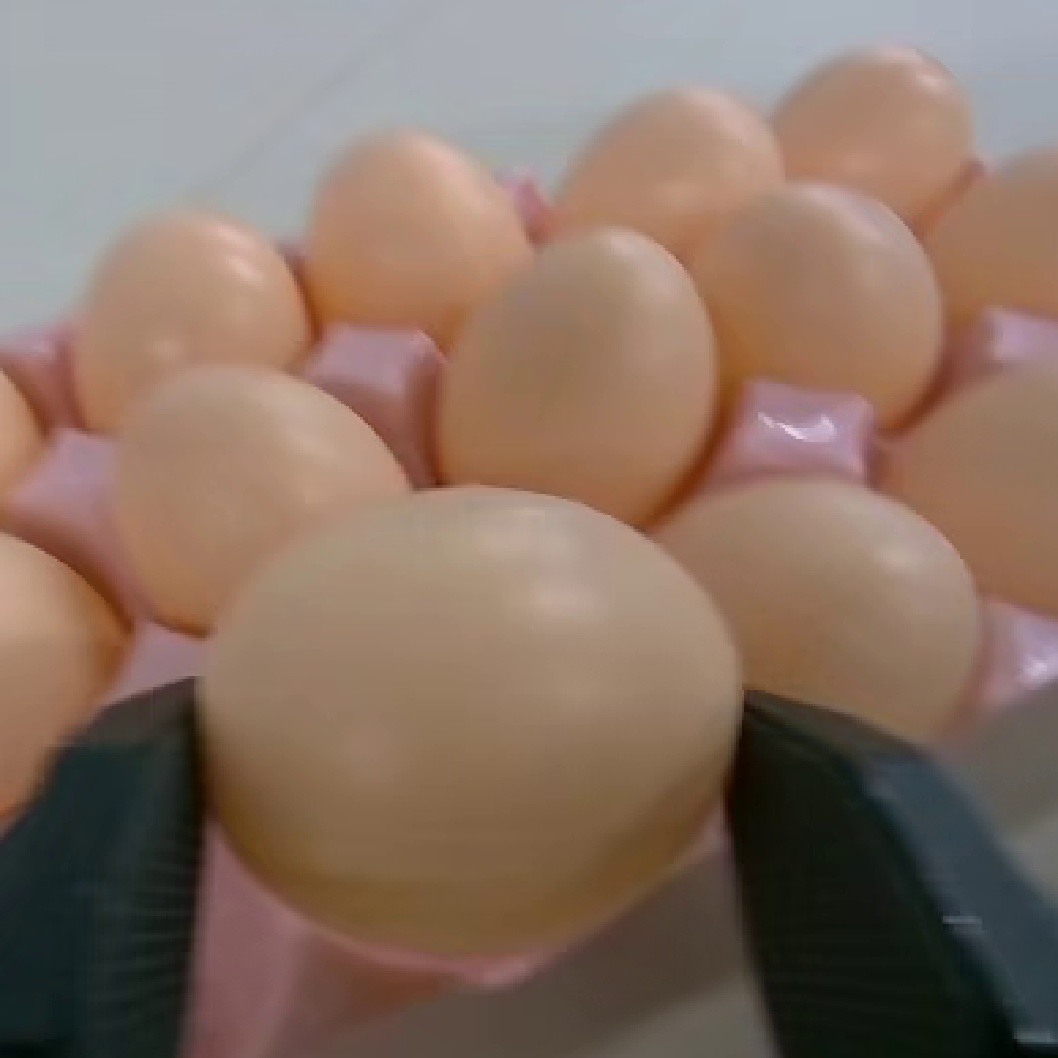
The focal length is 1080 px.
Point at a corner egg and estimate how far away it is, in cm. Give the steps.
Pixel: (819, 290)
Endpoints: (802, 388), (840, 190)
Size in pixels = √((840 - 802)² + (388 - 190)²) = 202 px
Actual size ≈ 2.9 cm
Distance from the camera = focal length × actual size / size in pixels = 1080 × 2.9 / 202 = 15.5 cm
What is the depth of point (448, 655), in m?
0.084
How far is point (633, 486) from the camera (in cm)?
14.4
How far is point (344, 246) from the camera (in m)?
0.171
